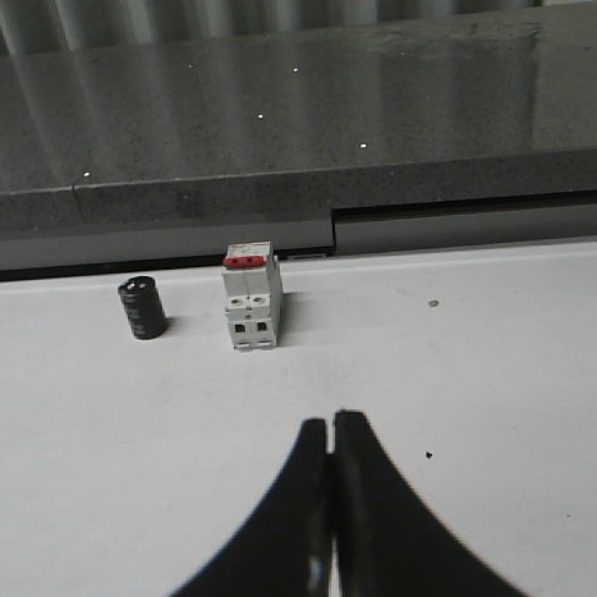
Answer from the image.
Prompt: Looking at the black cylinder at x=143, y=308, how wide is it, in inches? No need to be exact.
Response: roughly 1 in

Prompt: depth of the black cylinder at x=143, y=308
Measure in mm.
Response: The depth is 515 mm.

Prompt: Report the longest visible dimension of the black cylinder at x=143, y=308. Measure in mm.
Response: About 53 mm, I think.

